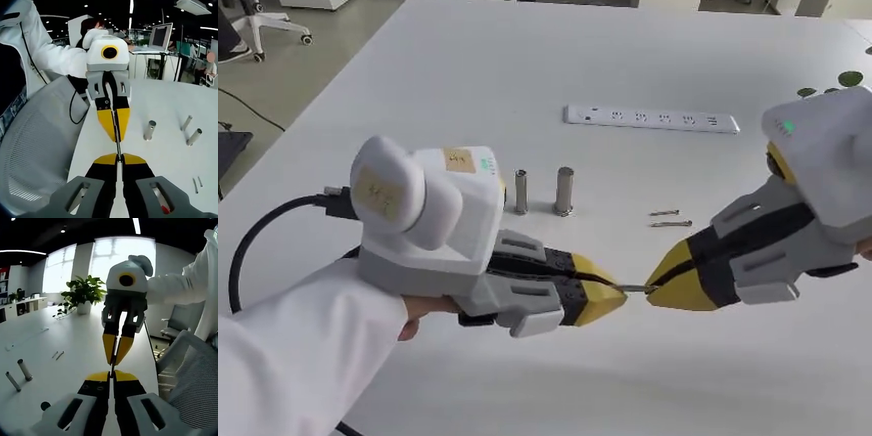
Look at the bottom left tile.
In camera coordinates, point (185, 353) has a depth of 223mm.
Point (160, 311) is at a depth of 2126mm.
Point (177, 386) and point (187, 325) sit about 2037mm from each other.
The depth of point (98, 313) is 968mm.
